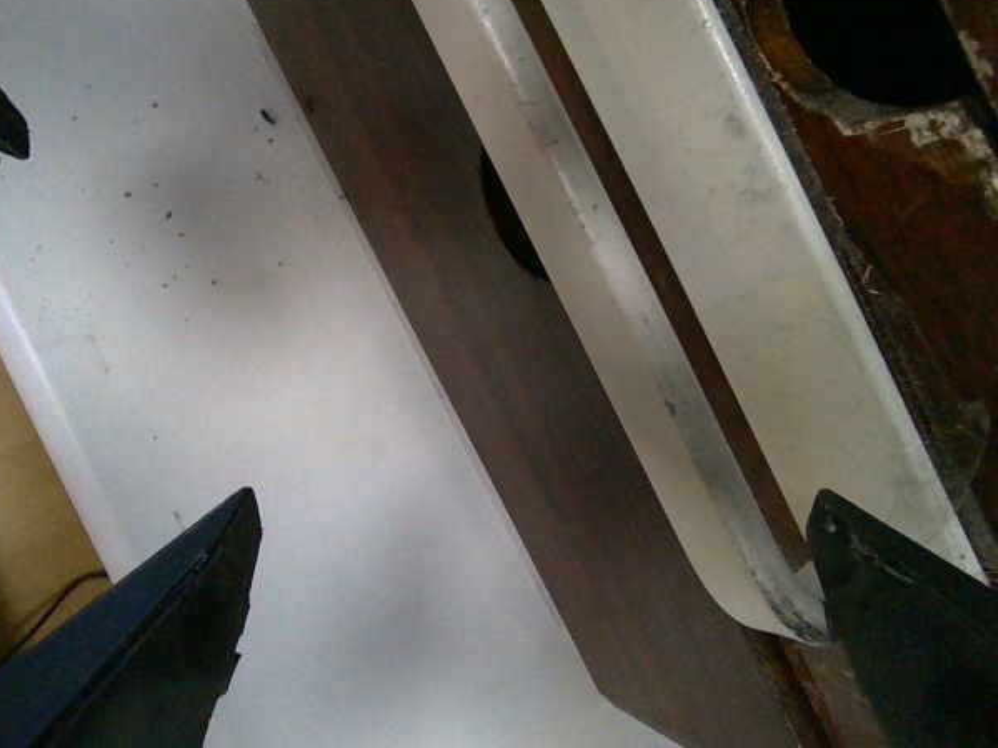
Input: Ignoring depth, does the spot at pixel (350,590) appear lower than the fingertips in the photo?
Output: Yes.
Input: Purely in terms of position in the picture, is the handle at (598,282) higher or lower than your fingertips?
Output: In the picture, the handle at (598,282) appears higher than the fingertips.
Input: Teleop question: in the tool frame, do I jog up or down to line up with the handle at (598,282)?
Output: It's up in the gripper's frame.
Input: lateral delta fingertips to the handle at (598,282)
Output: My estimate is 11 millimeters to the right.
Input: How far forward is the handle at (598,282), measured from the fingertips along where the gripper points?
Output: Estimated 13 millimeters.
